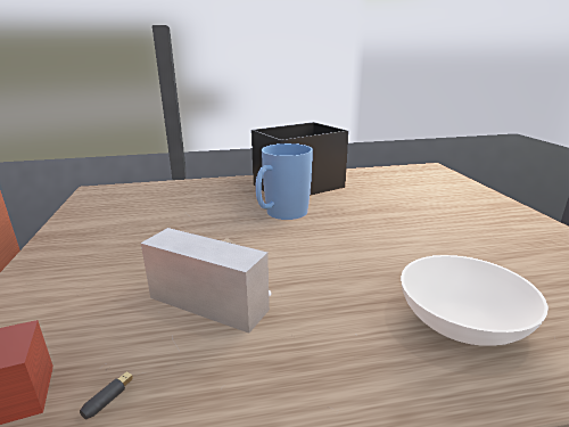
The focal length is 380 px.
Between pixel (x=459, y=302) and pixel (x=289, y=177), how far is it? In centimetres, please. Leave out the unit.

35

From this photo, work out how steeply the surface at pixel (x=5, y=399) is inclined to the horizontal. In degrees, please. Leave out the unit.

90

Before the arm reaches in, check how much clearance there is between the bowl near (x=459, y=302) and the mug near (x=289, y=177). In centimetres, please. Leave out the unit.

28

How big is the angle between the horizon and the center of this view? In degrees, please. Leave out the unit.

23

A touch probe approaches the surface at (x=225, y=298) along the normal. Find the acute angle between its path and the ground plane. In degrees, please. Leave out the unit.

0

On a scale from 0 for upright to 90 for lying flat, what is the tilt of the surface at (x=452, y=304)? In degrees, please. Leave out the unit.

88

